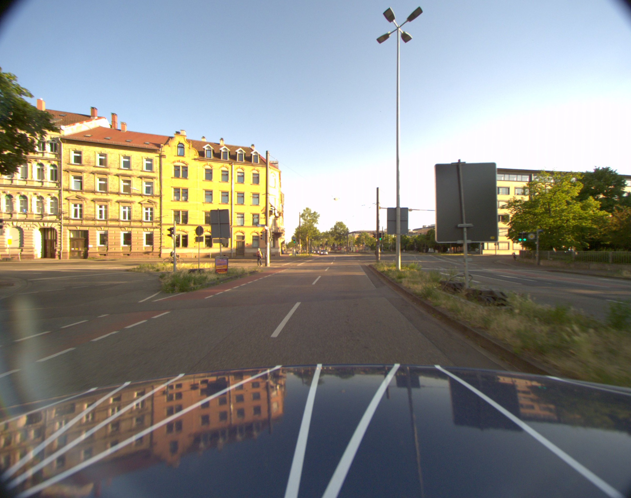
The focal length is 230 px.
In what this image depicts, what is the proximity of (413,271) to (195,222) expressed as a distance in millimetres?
32640

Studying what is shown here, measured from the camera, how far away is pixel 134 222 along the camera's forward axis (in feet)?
108

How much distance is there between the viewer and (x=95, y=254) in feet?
104

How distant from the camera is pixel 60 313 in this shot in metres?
6.83

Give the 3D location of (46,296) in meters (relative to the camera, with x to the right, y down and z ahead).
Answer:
(-10.91, 1.91, 9.52)

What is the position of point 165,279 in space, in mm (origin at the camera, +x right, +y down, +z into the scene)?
(-8051, 1674, 12533)

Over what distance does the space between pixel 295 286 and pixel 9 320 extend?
825 centimetres

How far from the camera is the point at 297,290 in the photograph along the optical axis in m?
9.50

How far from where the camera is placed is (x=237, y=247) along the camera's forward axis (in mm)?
37032

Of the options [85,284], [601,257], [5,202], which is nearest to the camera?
[85,284]

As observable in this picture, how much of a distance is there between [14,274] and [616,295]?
3264 centimetres

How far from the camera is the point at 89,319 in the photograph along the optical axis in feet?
19.7

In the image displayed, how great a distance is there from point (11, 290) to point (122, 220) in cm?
2595

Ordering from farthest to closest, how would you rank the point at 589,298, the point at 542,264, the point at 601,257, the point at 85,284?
the point at 542,264, the point at 601,257, the point at 85,284, the point at 589,298

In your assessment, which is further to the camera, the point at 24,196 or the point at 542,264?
the point at 24,196

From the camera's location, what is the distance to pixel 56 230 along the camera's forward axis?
31.3 metres

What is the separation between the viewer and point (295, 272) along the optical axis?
16.0m

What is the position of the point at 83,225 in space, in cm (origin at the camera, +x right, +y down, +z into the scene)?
(-3082, -316, 3111)

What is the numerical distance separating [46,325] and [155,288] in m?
5.25

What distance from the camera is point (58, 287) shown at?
11.5 m

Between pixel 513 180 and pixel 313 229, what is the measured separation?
5598 centimetres

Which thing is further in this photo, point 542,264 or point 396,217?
point 542,264

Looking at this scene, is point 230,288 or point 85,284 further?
point 85,284
